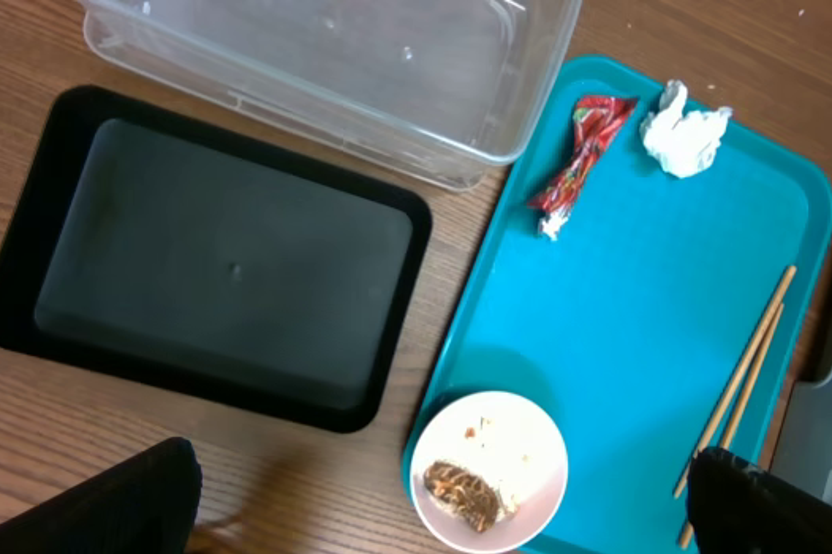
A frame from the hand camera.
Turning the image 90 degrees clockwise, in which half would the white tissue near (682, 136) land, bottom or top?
bottom
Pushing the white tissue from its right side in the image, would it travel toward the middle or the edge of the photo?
the middle
